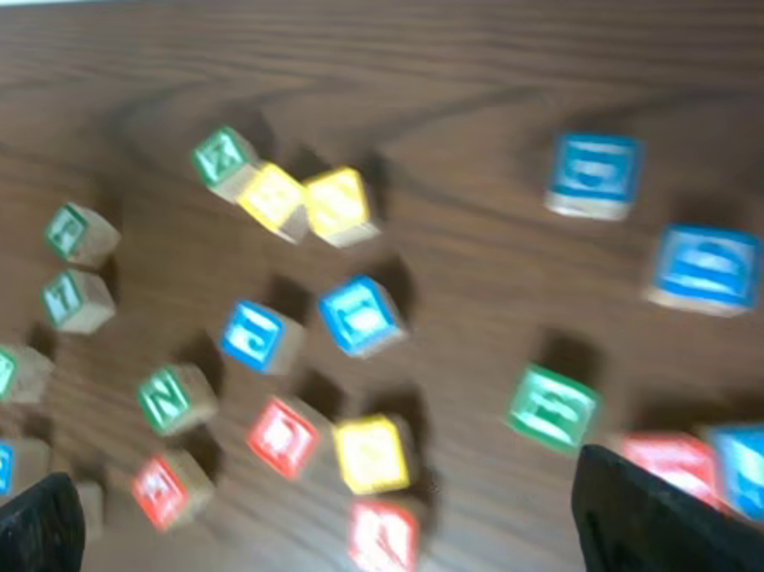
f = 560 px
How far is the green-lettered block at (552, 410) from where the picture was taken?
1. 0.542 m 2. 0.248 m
2
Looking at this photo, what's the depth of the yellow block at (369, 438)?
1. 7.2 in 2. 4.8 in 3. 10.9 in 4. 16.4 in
3
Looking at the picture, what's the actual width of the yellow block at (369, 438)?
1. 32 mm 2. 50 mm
1
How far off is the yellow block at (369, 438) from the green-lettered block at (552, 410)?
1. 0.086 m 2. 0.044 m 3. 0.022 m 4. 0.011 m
1
